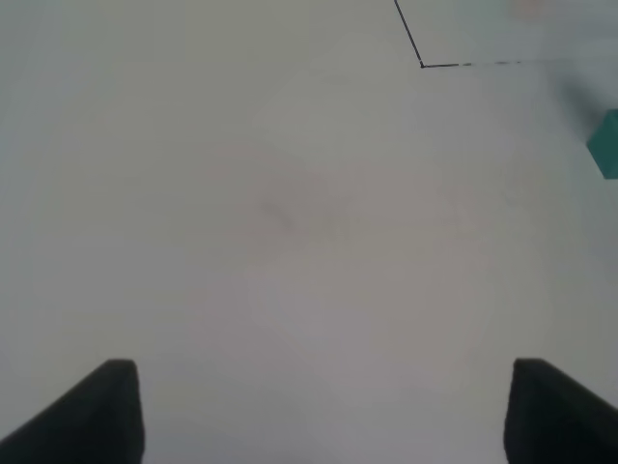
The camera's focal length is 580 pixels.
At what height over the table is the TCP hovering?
approximately 22.1 cm
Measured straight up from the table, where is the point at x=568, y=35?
approximately 0.0 cm
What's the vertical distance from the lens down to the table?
approximately 33.9 cm
